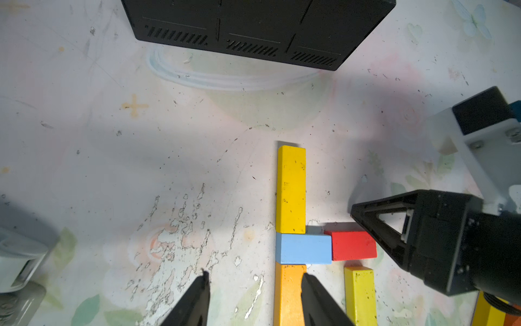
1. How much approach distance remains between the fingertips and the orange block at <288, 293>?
4.8 centimeters.
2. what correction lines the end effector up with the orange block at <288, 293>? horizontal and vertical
3.2 centimeters to the right / 9.7 centimeters down.
